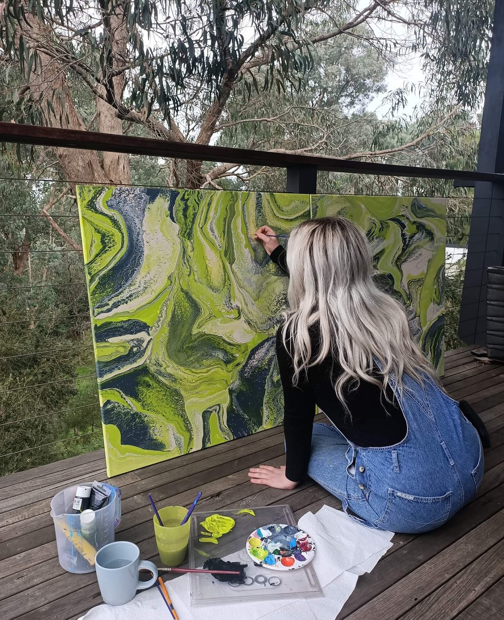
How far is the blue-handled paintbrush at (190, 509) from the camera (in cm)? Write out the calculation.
Opposite edges: (201, 491), (182, 525)
Actual size across the view ≈ 10.3 cm
Size in the image = √((201 - 182)² + (525 - 491)²) = 39 px
Focal length ≈ 490 px
Distance = focal length · actual size / size in the image = 490 · 10.3 / 39 = 129.4 cm
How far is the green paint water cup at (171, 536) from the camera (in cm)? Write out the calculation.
Opposite edges: (171, 506), (171, 567)
Actual size across the view ≈ 15.9 cm
Size in the image = 567 - 506 = 61 px
Distance = focal length · actual size / size in the image = 490 · 15.9 / 61 = 127.7 cm
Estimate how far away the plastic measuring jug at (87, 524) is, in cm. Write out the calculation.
Opposite edges: (87, 483), (87, 573)
Actual size across the view ≈ 23.4 cm
Size in the image = 573 - 483 = 90 px
Distance = focal length · actual size / size in the image = 490 · 23.4 / 90 = 127.4 cm
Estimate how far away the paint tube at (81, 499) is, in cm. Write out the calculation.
Opposite edges: (84, 484), (78, 513)
Actual size across the view ≈ 7.9 cm
Size in the image = √((84 - 78)² + (513 - 484)²) = 30 px
Distance = focal length · actual size / size in the image = 490 · 7.9 / 30 = 129.0 cm
